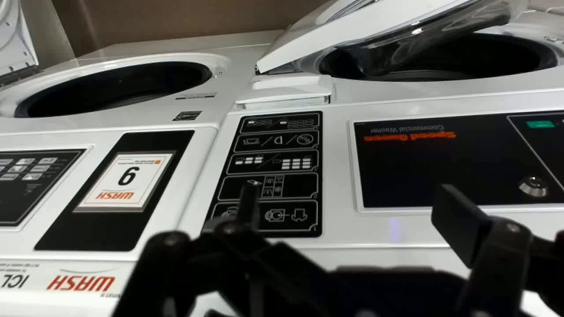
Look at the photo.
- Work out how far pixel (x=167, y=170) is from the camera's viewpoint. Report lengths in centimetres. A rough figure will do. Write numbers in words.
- thirty-six centimetres
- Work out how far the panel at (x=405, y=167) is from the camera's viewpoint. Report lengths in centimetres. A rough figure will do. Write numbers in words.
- thirty-one centimetres
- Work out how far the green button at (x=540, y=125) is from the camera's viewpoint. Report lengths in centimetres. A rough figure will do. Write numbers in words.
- thirty-three centimetres
